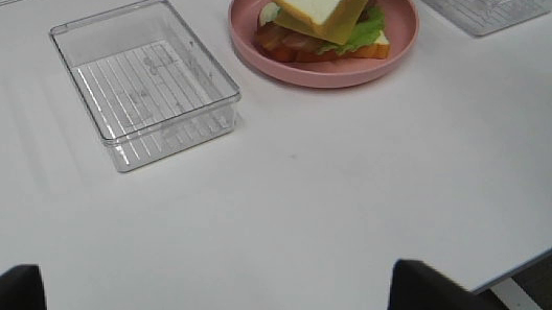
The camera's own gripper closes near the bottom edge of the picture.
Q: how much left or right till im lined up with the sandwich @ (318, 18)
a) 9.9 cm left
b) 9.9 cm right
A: b
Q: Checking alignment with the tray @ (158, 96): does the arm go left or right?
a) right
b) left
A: b
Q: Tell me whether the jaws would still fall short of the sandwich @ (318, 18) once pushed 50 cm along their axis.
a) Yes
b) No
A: b
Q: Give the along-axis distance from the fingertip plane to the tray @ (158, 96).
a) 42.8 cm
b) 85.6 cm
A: a
